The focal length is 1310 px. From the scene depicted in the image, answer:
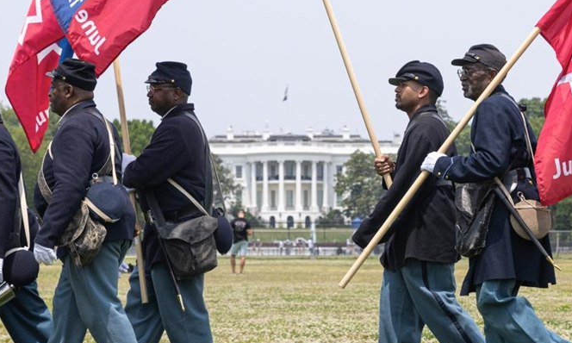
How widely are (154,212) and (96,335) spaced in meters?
1.08

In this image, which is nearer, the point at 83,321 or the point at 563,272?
the point at 83,321

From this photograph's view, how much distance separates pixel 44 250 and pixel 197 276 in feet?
4.17

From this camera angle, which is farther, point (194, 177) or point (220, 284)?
point (220, 284)

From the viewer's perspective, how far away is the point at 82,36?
923cm

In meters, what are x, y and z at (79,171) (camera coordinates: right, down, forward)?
(-1.25, 0.00, 7.91)

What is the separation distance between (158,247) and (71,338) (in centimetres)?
95

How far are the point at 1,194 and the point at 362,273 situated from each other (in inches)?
1115

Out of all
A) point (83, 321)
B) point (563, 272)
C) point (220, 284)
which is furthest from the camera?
point (563, 272)

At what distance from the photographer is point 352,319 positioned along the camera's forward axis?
53.3 ft

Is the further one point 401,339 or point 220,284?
point 220,284

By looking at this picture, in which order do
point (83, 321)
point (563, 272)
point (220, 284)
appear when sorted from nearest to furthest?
1. point (83, 321)
2. point (220, 284)
3. point (563, 272)

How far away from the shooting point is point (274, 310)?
1831cm

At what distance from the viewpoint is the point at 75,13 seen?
9.37 m

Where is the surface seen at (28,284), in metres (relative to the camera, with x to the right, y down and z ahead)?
(-1.68, 0.74, 8.54)

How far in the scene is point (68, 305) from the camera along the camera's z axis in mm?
8081

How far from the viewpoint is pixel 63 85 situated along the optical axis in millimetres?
8354

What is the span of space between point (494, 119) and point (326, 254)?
195 feet

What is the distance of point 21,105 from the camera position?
9797mm

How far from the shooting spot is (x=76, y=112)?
8245mm

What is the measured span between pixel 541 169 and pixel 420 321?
1.43 m

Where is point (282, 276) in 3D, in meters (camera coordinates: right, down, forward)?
(-0.08, 2.74, 34.21)

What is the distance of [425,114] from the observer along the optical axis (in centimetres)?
879
